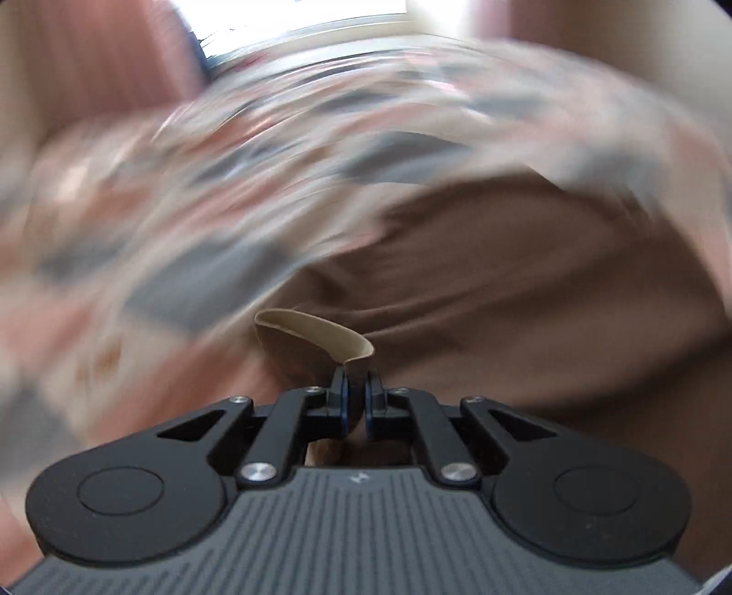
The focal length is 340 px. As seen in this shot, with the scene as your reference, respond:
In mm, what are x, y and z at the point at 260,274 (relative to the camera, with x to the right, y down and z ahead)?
(-89, -17, 289)

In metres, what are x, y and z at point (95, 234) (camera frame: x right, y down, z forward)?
(-0.424, -0.094, 0.416)

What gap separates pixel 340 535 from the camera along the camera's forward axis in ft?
0.139

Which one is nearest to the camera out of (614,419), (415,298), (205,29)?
(614,419)

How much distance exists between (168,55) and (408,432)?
168.5cm

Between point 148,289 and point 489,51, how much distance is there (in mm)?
1044

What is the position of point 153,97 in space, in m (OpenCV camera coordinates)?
(-0.962, -0.907, 1.161)

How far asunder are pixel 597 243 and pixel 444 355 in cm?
17.2

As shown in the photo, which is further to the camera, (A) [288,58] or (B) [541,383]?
(A) [288,58]

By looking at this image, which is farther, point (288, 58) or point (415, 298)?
point (288, 58)

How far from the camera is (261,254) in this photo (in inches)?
12.00

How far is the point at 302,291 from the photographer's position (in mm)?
255

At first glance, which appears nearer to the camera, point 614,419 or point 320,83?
point 614,419

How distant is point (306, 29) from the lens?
69.45 inches

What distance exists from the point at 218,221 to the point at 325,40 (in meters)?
2.155

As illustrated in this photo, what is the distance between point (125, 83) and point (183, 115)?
847 millimetres

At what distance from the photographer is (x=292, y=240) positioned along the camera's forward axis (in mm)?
321

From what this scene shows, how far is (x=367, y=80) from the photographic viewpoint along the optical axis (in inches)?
25.20

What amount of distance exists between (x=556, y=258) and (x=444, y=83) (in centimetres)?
54.0

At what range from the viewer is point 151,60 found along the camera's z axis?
3.351 feet

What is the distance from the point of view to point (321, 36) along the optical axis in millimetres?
1774

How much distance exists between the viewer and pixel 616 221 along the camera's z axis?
241 mm

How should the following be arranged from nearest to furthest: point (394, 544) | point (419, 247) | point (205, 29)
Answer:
1. point (394, 544)
2. point (419, 247)
3. point (205, 29)
